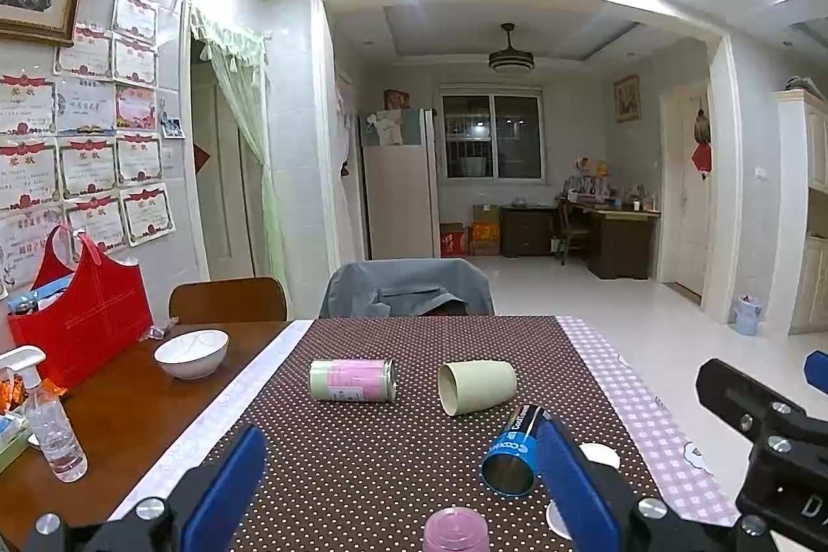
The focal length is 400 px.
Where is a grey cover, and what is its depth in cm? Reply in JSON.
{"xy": [389, 286], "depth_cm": 120.7}
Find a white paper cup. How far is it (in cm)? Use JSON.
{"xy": [468, 385], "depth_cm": 54.9}
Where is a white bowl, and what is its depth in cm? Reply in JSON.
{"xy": [192, 356], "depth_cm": 76.5}
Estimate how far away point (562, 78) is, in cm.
418.8
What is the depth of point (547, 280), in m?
3.687
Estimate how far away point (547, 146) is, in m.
4.588
